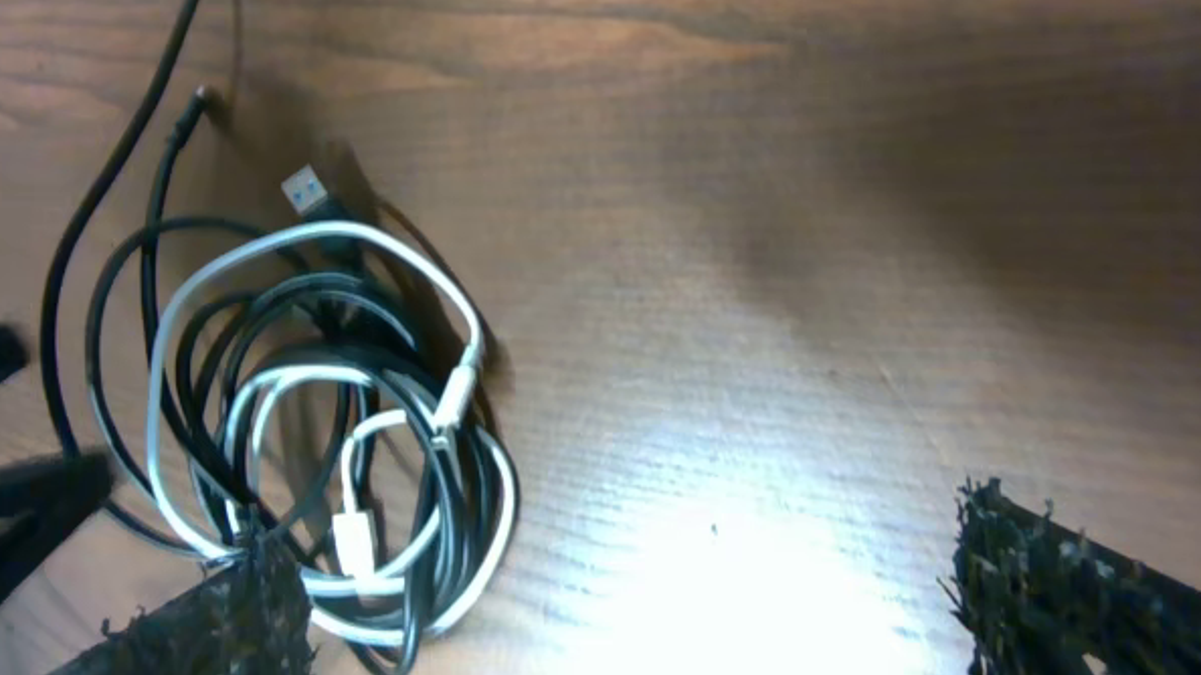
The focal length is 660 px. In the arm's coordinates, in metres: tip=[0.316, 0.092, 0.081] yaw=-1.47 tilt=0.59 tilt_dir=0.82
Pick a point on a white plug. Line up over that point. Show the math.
White plug: pixel (354, 524)
Spot straight below the gripper: (745, 471)
Offset right in the picture ~ -0.137 m
Offset up in the picture ~ -0.030 m
Picture right, in the arm's axes = (cos(yaw), sin(yaw)) = (cos(-1.47), sin(-1.47)) = (0.101, -0.995)
Picture up, in the arm's axes = (-sin(yaw), cos(yaw)) = (0.995, 0.101)
Move = offset right * picture right + offset up * picture up = -0.137 * (0.101, -0.995) + (-0.030) * (0.995, 0.101) = (-0.044, 0.133) m
Target = tip + move = (0.316, 0.092) + (-0.044, 0.133) = (0.272, 0.225) m
Length of the move = sqrt((-0.044)**2 + 0.133**2) = 0.140 m
Lined up already (within 0.02 m)? 0.140 >= 0.02, so no
